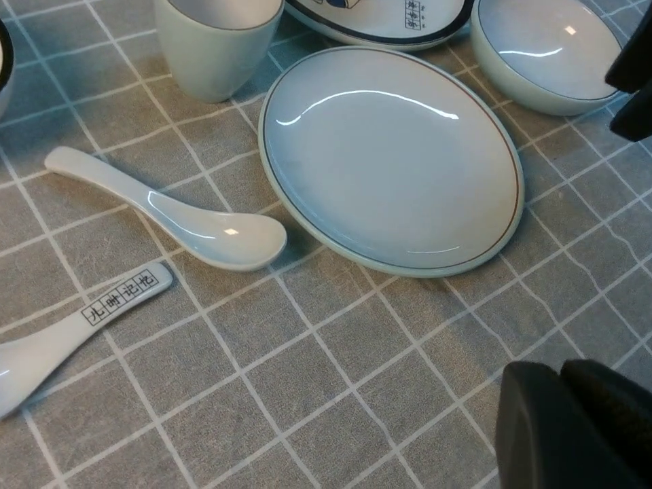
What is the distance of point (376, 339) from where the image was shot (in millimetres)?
354

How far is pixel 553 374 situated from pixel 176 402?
23.4 cm

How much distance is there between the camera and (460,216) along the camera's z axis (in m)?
0.406

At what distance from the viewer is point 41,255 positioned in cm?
32.3

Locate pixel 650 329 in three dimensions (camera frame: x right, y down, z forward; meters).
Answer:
(0.217, 0.057, 0.416)

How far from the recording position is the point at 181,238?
33.8 centimetres

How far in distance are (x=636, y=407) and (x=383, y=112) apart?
1.185 ft

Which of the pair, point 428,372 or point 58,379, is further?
point 428,372

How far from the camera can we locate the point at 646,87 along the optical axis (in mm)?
369

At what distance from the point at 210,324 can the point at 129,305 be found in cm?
4.3

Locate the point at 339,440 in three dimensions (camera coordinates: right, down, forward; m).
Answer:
(0.007, 0.102, 0.318)

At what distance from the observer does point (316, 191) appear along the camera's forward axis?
38.4cm

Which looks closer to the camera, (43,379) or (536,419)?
(536,419)

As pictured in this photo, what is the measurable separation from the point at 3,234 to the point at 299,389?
0.177m

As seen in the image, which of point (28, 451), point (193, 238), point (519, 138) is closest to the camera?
point (28, 451)

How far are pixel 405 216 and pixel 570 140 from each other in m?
0.181

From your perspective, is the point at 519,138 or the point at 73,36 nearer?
the point at 73,36

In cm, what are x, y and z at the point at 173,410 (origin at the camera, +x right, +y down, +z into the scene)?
(-7.6, 8.2, 30.2)

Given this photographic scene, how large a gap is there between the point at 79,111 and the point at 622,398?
0.354 meters

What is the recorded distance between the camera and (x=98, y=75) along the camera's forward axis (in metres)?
0.390

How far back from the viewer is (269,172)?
1.201ft

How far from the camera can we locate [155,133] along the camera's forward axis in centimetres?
38.1

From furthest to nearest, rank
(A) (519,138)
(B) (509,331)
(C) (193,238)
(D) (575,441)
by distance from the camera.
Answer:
(A) (519,138) > (B) (509,331) > (C) (193,238) > (D) (575,441)
